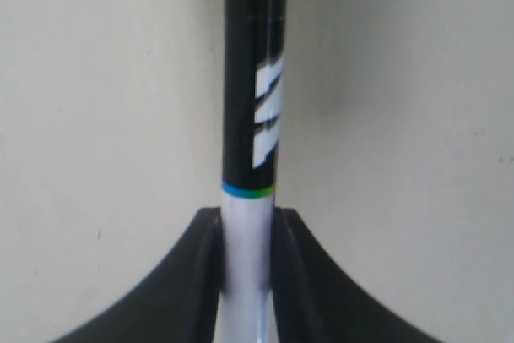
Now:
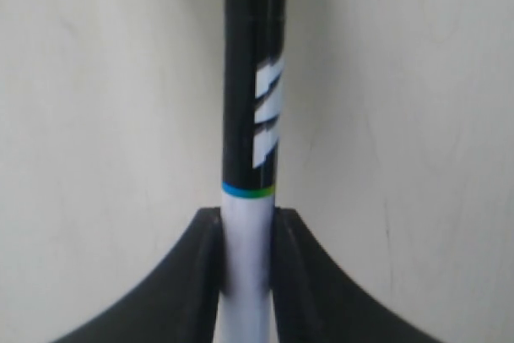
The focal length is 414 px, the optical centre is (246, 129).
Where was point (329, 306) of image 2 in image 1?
on the gripper
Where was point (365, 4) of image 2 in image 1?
out of view
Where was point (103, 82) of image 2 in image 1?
out of view
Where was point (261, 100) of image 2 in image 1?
moved
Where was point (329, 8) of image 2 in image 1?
out of view
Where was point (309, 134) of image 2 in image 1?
out of view
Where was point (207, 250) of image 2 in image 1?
on the gripper
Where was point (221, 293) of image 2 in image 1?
moved
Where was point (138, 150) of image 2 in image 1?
out of view
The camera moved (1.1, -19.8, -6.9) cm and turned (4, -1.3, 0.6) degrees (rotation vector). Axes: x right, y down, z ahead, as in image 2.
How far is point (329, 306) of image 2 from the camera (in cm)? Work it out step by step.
In image 1: it moves with the camera, so can't triangulate
Depth ≈ 7.1 cm
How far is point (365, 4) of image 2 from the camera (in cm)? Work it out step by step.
In image 1: out of view, so can't triangulate
Depth ≈ 14.6 cm
